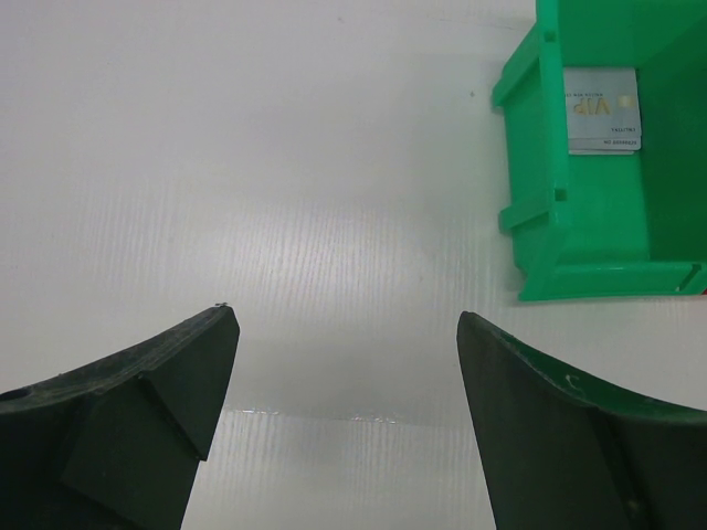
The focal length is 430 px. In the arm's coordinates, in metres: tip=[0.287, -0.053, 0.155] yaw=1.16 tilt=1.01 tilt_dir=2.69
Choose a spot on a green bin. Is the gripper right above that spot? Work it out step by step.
Green bin: at (602, 225)
Going straight down, the gripper lands at: (341, 317)
Gap right in the image ≈ 0.186 m
Gap up in the image ≈ 0.067 m
Image right, in the arm's axes = (cos(yaw), sin(yaw)) = (cos(1.16), sin(1.16)) = (0.399, 0.917)
Image up, in the arm's axes = (-sin(yaw), cos(yaw)) = (-0.917, 0.399)
Move = gap right * image right + gap up * image up = 0.186 * (0.399, 0.917) + 0.067 * (-0.917, 0.399) = (0.013, 0.197) m
Goal = tip + move = (0.287, -0.053) + (0.013, 0.197) = (0.300, 0.144) m
Distance to move = sqrt(0.013^2 + 0.197^2) = 0.197 m
Lined up (within 0.02 m)? 0.197 >= 0.02, so no
